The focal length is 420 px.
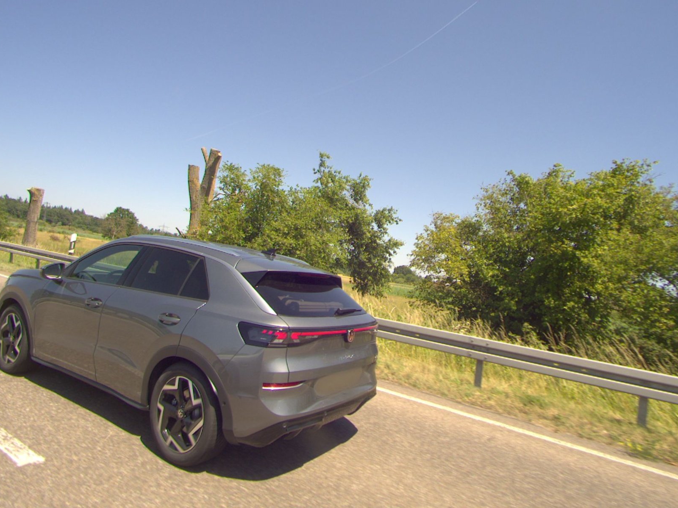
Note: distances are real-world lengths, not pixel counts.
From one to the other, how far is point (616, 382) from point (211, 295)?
16.1 ft

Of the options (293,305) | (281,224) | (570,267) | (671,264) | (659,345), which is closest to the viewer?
(293,305)

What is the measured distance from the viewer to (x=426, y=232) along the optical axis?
17866 mm

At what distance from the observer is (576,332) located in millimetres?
13328

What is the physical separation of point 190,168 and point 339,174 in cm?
878

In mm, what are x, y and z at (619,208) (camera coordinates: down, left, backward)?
(-1360, -8767, -12887)

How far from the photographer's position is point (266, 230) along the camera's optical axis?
15538 mm

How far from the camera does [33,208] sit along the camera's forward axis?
93.5ft

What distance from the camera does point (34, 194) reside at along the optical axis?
28313 millimetres

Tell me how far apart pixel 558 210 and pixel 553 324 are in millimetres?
4357

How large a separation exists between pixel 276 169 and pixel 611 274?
11.9 meters

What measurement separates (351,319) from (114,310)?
6.90 ft

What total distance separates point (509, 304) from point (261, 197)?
33.5 ft

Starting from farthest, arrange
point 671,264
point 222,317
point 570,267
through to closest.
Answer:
point 570,267 > point 671,264 > point 222,317

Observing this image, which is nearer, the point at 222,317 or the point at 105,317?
the point at 222,317

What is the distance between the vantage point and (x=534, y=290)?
1353 cm

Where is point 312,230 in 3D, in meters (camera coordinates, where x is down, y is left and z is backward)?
(-0.84, 0.96, -15.53)

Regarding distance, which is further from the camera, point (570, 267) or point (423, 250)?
point (423, 250)

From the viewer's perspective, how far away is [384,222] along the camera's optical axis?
81.3 ft

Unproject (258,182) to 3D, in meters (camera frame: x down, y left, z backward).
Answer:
(-2.55, 2.97, -15.66)

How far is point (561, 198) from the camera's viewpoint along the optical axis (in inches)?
521

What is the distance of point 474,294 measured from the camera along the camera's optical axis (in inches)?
593

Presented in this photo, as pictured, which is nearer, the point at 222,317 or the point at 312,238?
the point at 222,317
